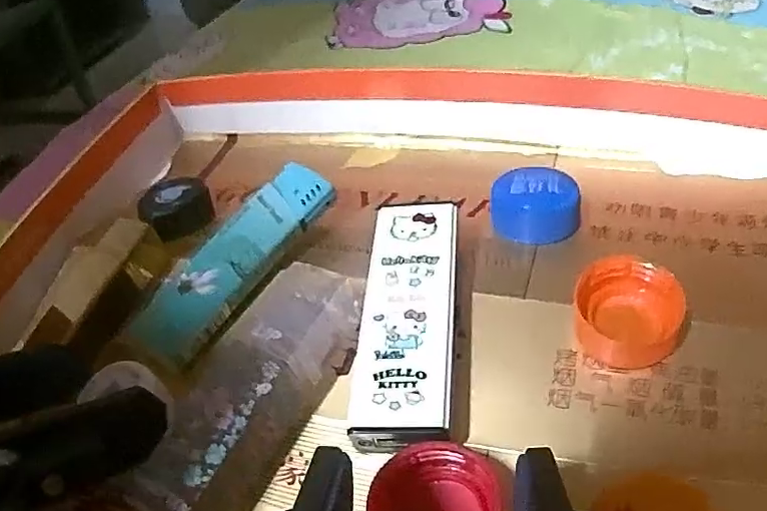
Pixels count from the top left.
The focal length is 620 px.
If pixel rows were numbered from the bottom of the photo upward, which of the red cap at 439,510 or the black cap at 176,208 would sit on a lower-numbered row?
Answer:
the red cap
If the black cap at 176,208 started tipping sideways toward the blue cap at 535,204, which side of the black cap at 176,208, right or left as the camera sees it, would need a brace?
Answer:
right
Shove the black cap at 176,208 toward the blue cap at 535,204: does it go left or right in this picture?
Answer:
right
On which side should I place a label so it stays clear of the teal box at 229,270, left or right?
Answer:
right
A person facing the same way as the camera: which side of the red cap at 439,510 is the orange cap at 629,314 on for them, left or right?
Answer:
right
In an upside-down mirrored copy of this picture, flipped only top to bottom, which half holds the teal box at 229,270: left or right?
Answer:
left
